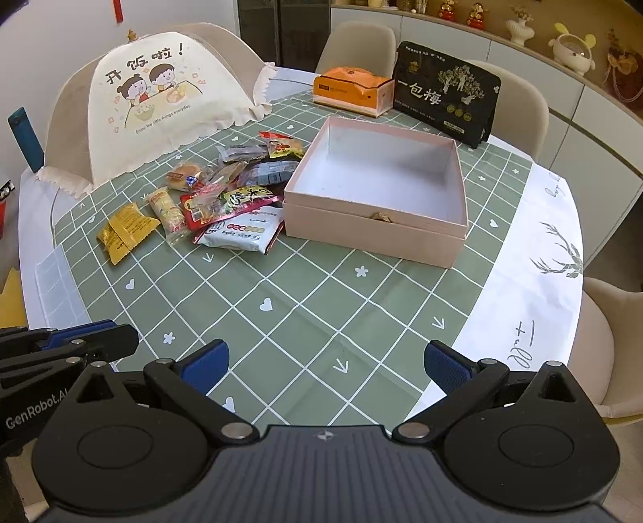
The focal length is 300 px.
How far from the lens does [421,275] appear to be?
32.8cm

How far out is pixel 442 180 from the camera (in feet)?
1.40

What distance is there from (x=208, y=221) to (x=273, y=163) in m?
0.15

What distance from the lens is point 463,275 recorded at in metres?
0.33

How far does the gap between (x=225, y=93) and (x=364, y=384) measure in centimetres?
58.6

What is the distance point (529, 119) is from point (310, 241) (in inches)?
30.49

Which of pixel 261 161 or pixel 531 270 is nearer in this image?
pixel 531 270

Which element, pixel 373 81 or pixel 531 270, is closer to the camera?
pixel 531 270

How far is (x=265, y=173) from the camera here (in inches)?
15.43

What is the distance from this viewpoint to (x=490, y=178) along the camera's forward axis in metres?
0.45

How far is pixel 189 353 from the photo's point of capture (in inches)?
10.71

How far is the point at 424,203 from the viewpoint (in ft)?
1.29

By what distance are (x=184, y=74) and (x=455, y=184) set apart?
55.5 cm

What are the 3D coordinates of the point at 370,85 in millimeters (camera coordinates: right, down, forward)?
(90, -376, 518)

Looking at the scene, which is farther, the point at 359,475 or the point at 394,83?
the point at 394,83

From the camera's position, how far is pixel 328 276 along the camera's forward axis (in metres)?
0.33

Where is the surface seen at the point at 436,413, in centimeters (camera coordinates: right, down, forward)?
(2.6, 3.3, 6.1)

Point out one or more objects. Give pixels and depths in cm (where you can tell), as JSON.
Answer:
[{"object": "open pink box", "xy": [374, 237], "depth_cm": 32.7}, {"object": "blue bottle", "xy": [23, 136]}, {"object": "white packet", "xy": [241, 234], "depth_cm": 33.2}, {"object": "yellow packet", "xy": [125, 231], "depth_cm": 34.5}]
